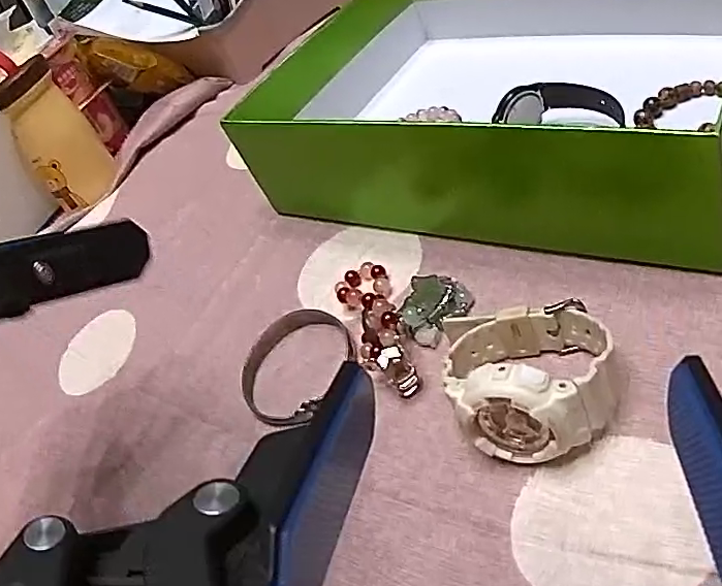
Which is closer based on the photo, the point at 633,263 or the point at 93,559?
the point at 93,559

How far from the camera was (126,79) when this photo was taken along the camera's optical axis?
1.962 feet

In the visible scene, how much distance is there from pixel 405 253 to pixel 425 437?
11.2 centimetres

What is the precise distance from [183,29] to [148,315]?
1.040ft

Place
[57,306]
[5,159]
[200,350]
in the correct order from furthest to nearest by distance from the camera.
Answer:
[5,159] > [57,306] > [200,350]

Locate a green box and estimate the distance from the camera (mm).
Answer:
(494, 187), 270 mm

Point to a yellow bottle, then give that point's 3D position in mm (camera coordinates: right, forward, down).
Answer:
(55,135), at (-283, 515, -127)

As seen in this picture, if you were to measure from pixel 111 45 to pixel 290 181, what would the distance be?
342 mm

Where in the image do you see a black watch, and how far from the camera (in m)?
(554,96), 0.332 m

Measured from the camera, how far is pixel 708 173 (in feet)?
0.649

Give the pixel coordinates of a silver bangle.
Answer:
(287, 367)

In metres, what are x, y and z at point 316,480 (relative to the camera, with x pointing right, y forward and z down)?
(-0.008, 0.093, 0.028)

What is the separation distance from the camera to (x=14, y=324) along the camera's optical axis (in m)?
0.477

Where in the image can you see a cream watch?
(530, 388)

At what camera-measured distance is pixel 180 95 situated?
0.584 m

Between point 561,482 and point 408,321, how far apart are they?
0.327ft

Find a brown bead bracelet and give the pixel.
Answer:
[678,94]

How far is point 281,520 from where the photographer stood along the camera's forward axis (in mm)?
84

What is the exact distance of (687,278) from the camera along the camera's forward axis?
24.2 centimetres

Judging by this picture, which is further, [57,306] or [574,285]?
[57,306]

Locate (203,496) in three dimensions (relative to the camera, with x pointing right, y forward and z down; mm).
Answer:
(-23, 85, 29)

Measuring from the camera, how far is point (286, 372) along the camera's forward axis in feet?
1.020

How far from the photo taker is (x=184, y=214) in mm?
462
